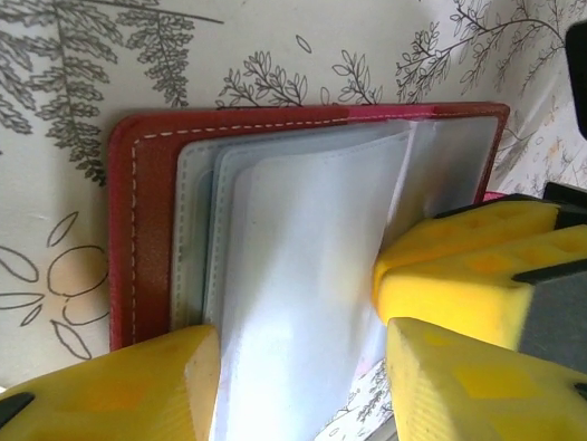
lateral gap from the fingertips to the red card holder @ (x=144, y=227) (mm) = 28 to the left
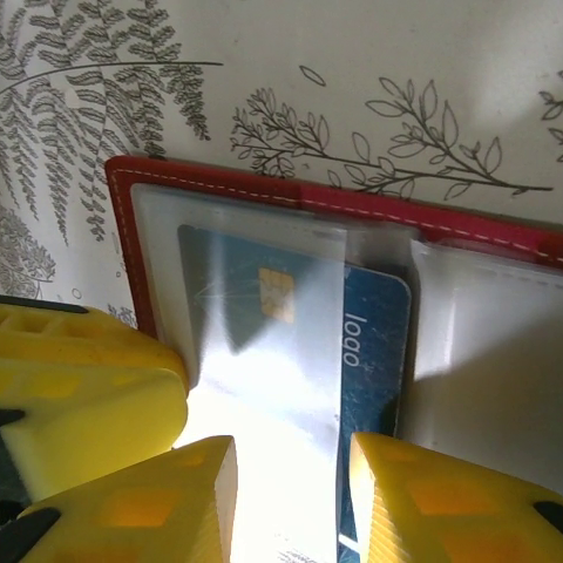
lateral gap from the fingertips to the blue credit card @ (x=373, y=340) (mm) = 15 to the right
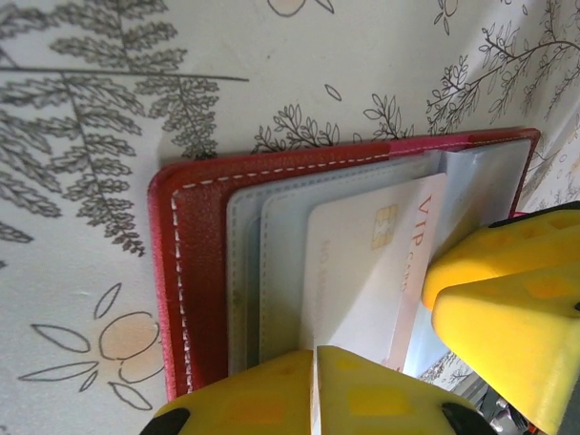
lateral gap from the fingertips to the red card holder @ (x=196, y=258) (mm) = 22 to the left
